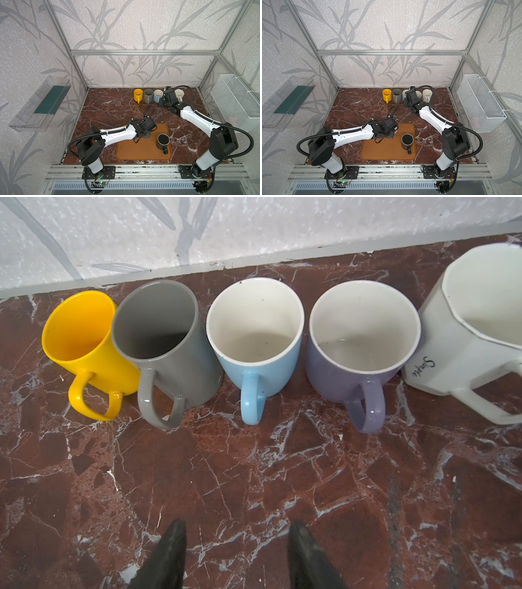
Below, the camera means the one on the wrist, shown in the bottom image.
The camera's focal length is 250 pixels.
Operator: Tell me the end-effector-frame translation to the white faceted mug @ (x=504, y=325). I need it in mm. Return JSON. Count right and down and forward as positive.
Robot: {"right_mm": 234, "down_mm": -36, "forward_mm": 149}
